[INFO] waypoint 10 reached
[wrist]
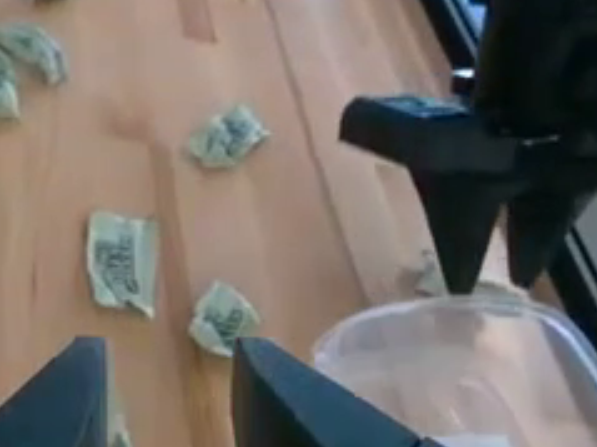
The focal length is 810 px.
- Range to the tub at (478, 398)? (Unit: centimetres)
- Approximately 43 centimeters
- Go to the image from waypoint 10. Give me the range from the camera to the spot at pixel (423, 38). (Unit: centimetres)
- Approximately 63 centimeters
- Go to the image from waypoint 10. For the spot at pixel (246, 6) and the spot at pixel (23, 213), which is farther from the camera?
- The spot at pixel (246, 6)
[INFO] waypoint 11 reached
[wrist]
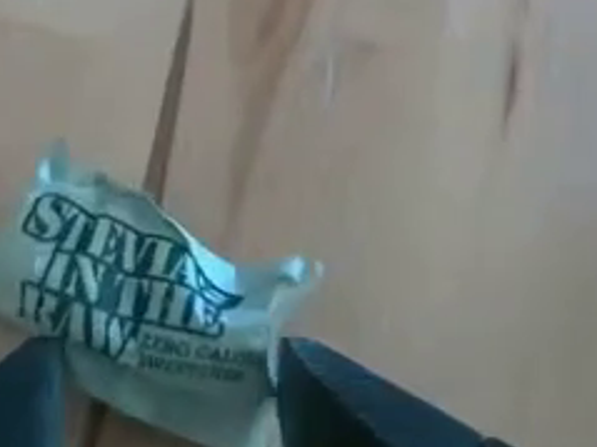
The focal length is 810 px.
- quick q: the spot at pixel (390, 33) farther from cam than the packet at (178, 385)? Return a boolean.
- True
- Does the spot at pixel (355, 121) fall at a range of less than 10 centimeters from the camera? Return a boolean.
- False
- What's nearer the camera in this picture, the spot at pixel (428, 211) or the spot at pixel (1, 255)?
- The spot at pixel (1, 255)
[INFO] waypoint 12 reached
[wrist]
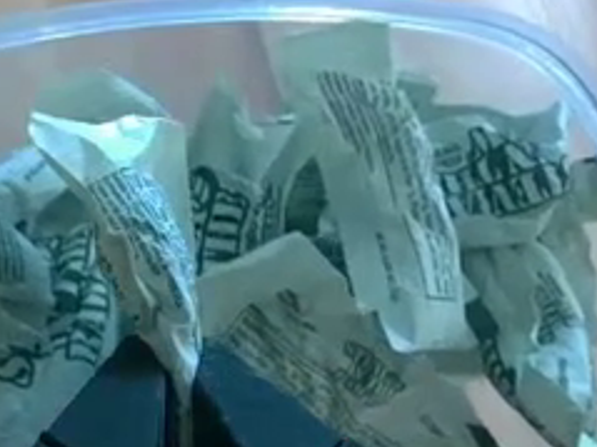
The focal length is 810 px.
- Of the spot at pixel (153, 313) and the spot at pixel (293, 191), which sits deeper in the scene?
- The spot at pixel (293, 191)
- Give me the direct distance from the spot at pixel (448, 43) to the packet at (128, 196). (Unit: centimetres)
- Approximately 8 centimeters
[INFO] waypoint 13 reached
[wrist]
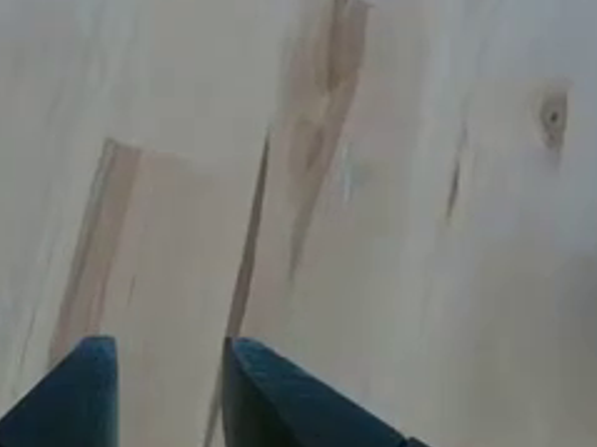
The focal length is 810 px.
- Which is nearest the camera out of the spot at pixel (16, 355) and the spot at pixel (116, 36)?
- The spot at pixel (16, 355)
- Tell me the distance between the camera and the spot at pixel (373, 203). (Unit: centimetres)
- Approximately 24 centimeters
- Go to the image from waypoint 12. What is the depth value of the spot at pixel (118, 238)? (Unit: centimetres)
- Approximately 10 centimeters
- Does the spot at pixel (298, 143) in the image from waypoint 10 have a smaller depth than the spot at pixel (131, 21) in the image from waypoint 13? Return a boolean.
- False
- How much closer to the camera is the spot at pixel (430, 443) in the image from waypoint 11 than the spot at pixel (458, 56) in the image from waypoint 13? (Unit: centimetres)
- 18 centimeters
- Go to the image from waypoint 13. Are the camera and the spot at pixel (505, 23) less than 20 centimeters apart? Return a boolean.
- False
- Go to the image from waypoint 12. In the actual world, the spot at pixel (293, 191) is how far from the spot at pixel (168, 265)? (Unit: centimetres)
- Approximately 3 centimeters
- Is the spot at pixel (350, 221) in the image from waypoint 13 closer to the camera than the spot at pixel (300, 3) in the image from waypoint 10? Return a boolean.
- True
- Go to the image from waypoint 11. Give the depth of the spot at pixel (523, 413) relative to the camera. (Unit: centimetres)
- Approximately 13 centimeters
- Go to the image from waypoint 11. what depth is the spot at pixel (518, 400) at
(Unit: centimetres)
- Approximately 13 centimeters
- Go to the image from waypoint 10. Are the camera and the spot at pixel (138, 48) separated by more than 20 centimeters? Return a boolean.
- True
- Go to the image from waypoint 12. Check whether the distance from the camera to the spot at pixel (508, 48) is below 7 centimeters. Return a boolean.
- False
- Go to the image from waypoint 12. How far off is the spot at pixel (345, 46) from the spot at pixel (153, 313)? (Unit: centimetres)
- Approximately 6 centimeters
